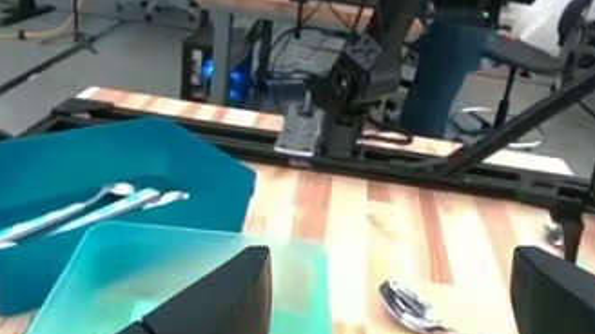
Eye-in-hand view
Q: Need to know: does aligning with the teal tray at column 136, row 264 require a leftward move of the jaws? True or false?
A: True
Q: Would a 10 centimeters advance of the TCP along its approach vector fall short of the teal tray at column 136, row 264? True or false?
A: True
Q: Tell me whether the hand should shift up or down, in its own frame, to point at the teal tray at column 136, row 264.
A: Down
